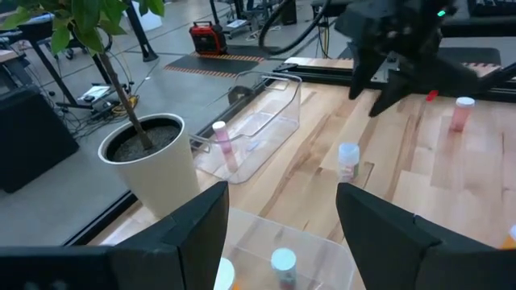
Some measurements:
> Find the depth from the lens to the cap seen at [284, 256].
~282 millimetres
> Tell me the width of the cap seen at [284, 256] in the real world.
~27 millimetres
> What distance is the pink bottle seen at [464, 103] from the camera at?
~461 millimetres
